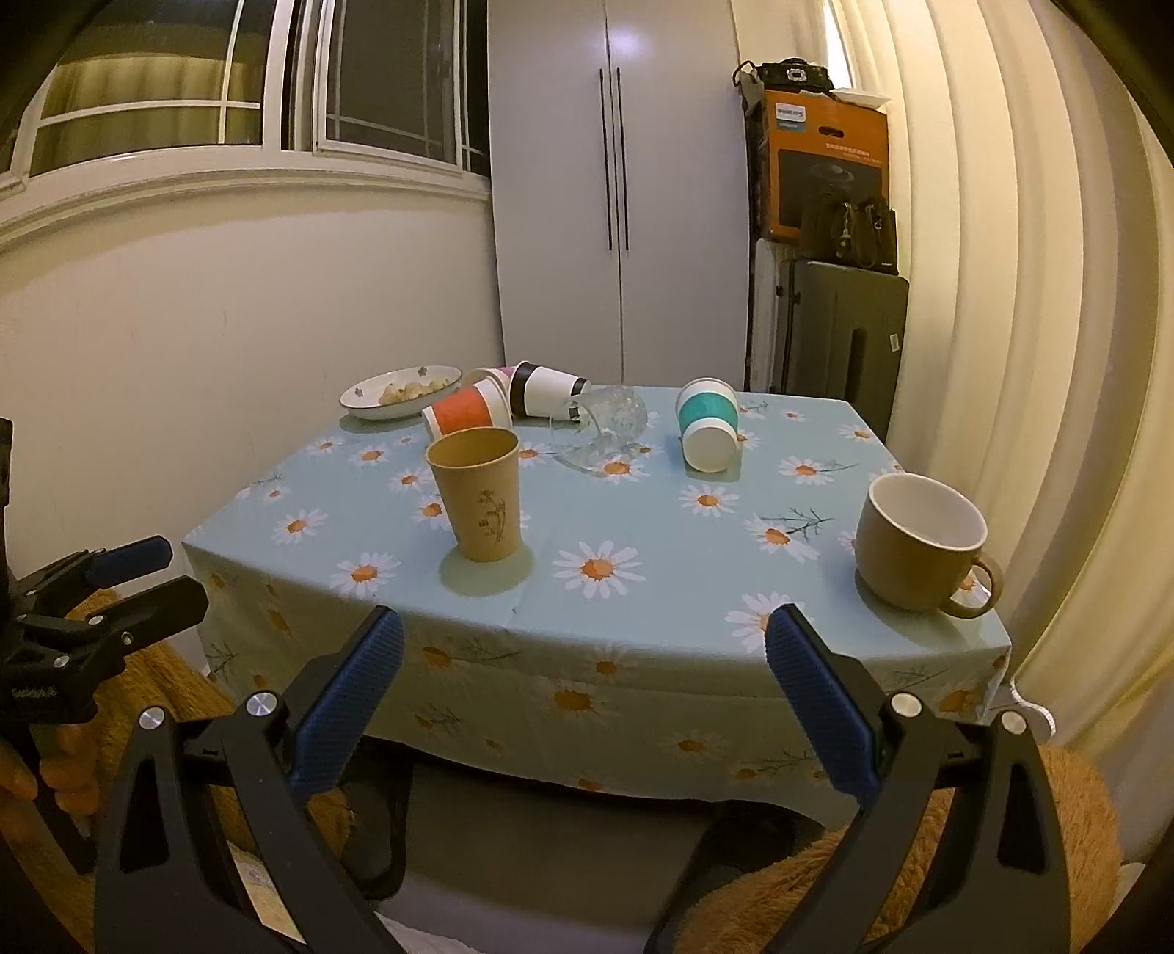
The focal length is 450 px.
Question: Could you estimate how far the brown mug near (935,514) is from the camera in cm?
Answer: 27.5

Question: Hey, how wide's the brown paper cup near (495,521) in cm?
Answer: 5.7

Question: Depth comparison between the white wardrobe and the brown paper cup near (495,521): which is farther?
Answer: white wardrobe

Question: Roughly how far is the brown paper cup near (495,521) from the brown mug near (935,514) in the actual scene in cm?
Answer: 34.7

Question: Give me a length estimate for the brown paper cup near (495,521). In cm, please.
Answer: 10.5

